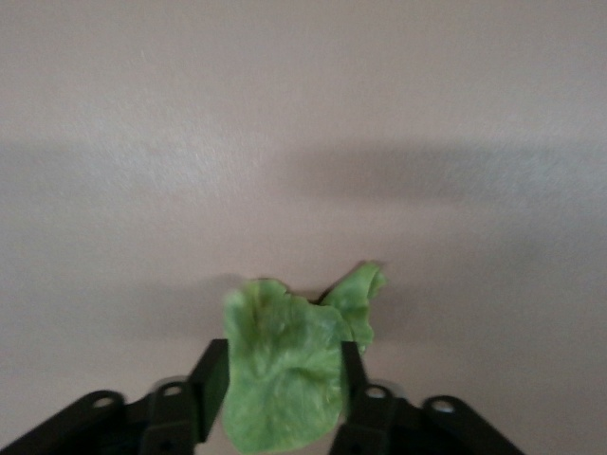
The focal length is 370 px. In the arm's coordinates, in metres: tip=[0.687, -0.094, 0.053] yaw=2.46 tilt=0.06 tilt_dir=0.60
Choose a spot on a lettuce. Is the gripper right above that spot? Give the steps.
Lettuce: pixel (283, 398)
Spot straight below the gripper: (289, 332)
Gap right in the image ≈ -0.005 m
Gap up in the image ≈ -0.043 m
Image right, in the arm's axes = (cos(yaw), sin(yaw)) = (cos(2.46), sin(2.46)) = (-0.777, 0.630)
Image up, in the arm's axes = (-sin(yaw), cos(yaw)) = (-0.630, -0.777)
Move = gap right · image right + gap up · image up = -0.005 · (-0.777, 0.630) + (-0.043) · (-0.630, -0.777) = (0.031, 0.030) m
Target = tip + move = (0.687, -0.094) + (0.031, 0.030) = (0.718, -0.064) m
Length of the move = √(0.031² + 0.030²) = 0.043 m
Lined up (within 0.02 m)? 0.043 ≥ 0.02, so no
